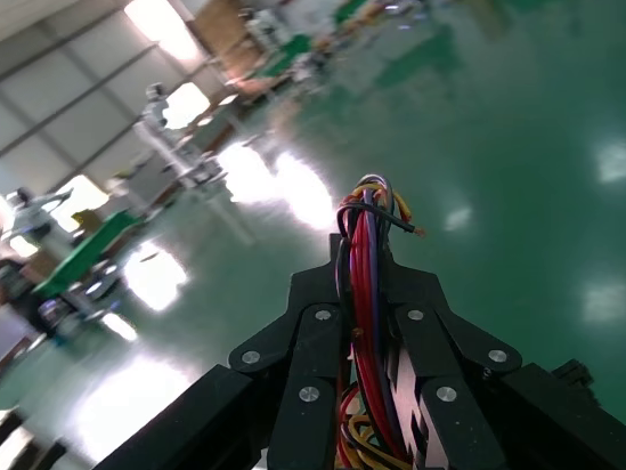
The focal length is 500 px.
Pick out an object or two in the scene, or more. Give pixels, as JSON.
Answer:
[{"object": "red wires", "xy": [365, 310]}]

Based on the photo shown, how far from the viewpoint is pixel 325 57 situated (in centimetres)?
627.6

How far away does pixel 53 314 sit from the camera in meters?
4.697

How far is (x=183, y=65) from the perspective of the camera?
662.4 centimetres

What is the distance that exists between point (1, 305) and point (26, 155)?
1.675 meters

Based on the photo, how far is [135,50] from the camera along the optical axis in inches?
244.26

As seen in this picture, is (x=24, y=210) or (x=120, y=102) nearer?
(x=24, y=210)

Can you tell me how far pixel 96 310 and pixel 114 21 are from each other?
3621mm

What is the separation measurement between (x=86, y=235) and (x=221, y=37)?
3.104 meters

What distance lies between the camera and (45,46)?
5523 millimetres

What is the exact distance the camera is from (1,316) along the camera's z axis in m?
4.838

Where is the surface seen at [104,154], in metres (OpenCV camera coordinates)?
(-2.421, -0.929, 5.833)

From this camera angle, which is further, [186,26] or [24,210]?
[186,26]

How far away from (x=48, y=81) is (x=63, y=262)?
2.362 meters

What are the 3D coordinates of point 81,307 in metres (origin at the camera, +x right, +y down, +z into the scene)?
(-2.160, 0.679, 4.657)

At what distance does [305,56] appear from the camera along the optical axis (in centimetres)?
628.8

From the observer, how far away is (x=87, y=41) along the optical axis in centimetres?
583.7
